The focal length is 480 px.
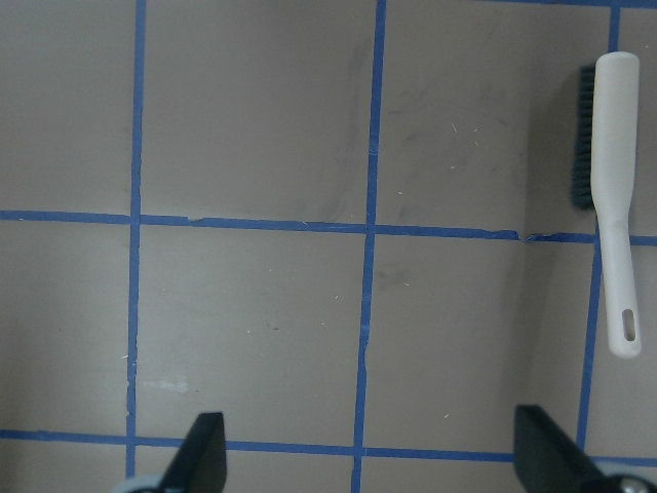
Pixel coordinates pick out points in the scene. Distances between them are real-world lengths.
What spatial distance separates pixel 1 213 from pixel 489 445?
0.567 meters

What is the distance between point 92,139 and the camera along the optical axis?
0.485 m

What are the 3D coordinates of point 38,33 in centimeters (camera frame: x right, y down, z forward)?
(-29.3, -21.6, 47.6)

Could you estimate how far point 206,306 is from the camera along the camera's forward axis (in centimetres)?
49.8

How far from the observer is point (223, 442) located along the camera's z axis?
0.145m

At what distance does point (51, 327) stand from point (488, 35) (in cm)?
53.9

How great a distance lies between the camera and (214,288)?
497mm

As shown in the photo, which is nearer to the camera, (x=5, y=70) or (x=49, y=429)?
(x=5, y=70)

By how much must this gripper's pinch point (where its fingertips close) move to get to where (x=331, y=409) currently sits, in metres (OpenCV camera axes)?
(-0.011, 0.113, 0.346)

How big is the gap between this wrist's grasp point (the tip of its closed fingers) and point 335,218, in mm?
340

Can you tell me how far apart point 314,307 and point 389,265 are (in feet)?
0.293

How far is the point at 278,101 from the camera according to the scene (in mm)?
480

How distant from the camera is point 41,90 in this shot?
1.578 feet

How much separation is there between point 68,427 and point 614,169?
60.7 cm

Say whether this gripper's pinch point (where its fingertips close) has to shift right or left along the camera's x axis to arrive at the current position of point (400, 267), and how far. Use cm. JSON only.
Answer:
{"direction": "right", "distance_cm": 6.1}

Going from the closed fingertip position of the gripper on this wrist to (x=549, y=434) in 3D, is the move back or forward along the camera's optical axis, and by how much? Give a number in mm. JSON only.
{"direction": "back", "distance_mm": 36}

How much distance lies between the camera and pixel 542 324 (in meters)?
0.496

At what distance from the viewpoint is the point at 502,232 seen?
488 millimetres

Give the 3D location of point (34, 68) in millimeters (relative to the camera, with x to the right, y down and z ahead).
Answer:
(-299, -182, 479)

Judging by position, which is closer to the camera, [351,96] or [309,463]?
[351,96]

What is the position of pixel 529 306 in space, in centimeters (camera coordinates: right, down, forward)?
(20.7, 6.1, 49.5)

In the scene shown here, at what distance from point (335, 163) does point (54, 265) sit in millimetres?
311

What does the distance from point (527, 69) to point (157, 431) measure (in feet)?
1.759

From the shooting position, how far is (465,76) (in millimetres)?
475
